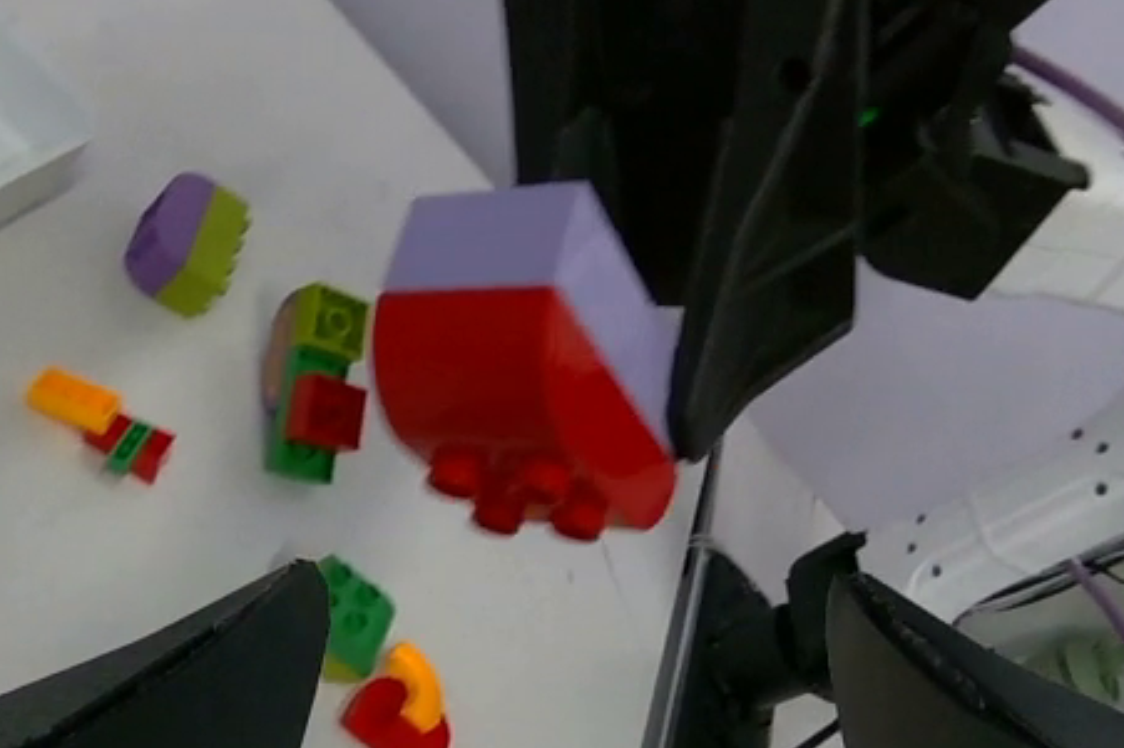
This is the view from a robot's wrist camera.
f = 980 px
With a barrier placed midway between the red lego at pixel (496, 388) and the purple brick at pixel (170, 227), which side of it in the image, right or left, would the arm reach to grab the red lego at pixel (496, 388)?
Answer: right
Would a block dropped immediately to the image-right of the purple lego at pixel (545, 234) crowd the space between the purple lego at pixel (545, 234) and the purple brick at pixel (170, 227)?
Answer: no
